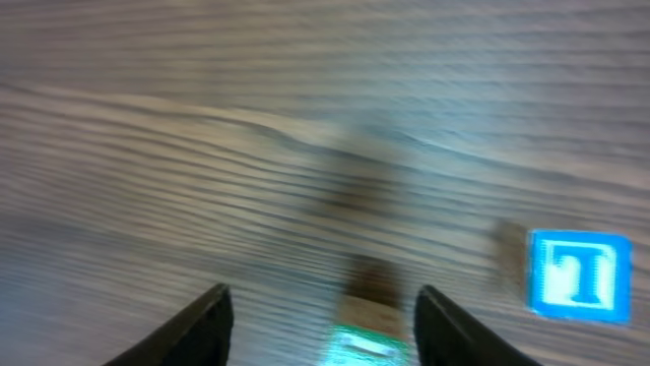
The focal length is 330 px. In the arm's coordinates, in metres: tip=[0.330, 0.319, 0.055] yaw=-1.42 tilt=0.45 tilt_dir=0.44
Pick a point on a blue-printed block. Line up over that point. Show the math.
Blue-printed block: pixel (581, 259)
Going straight down, the gripper lands at: (339, 255)
Offset right in the image ≈ 0.085 m
Offset up in the image ≈ 0.009 m
Image right, in the arm's axes = (cos(yaw), sin(yaw)) = (cos(-1.42), sin(-1.42)) = (0.150, -0.989)
Image up, in the arm's axes = (-sin(yaw), cos(yaw)) = (0.989, 0.150)
Move = offset right × image right + offset up × image up = 0.085 × (0.150, -0.989) + 0.009 × (0.989, 0.150) = (0.022, -0.083) m
Goal = tip + move = (0.330, 0.319) + (0.022, -0.083) = (0.352, 0.236) m
Distance to move = √(0.022² + (-0.083)²) = 0.086 m
Lined up before the move (within 0.02 m)? 0.086 ≥ 0.02, so no
